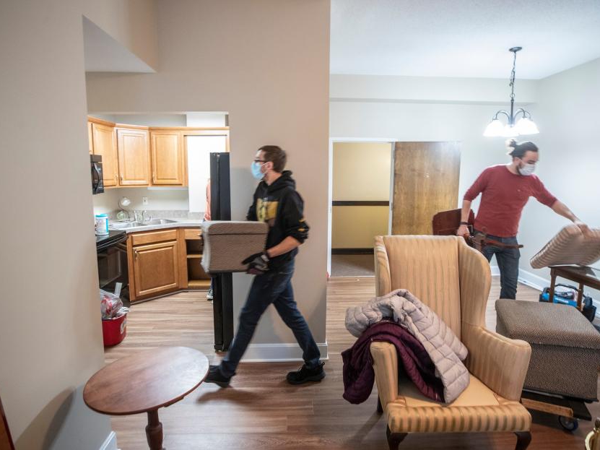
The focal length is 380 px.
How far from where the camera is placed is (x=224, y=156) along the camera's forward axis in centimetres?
282

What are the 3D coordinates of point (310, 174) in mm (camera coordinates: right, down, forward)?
(76, -357, 2696)

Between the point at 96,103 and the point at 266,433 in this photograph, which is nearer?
the point at 266,433

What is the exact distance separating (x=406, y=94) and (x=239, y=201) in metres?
3.05

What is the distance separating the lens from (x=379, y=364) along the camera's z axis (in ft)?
5.43

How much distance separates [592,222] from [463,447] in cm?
324

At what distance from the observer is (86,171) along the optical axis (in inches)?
64.7

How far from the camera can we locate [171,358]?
1.70 m

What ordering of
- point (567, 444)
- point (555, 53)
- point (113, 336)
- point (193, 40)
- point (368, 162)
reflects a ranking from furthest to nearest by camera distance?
1. point (368, 162)
2. point (555, 53)
3. point (113, 336)
4. point (193, 40)
5. point (567, 444)

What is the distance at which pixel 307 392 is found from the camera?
2.44 metres

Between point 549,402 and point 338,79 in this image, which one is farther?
point 338,79

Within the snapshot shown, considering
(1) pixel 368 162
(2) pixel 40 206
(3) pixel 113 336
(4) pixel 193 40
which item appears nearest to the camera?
(2) pixel 40 206

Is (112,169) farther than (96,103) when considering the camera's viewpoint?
Yes

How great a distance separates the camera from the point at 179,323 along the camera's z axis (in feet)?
11.7

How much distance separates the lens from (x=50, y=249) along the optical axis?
141cm

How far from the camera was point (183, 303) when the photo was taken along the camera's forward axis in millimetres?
4118

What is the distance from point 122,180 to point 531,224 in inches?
200

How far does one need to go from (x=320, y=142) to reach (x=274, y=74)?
0.56 m

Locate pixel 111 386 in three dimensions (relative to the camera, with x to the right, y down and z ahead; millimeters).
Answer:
(-738, 630, 1488)

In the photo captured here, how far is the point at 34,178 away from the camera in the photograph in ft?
4.32

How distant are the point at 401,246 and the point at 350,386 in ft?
2.62

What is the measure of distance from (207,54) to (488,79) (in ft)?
12.3

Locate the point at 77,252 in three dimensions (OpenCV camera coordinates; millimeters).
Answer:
(-924, 114, 1577)
